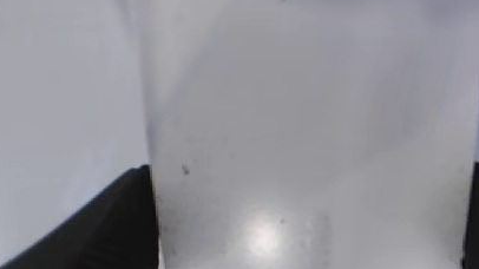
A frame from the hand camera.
Give me the fingertip distance to the white rounded-oblong plastic eraser at 310,28. (in m)
Answer:
About 0.039 meters.
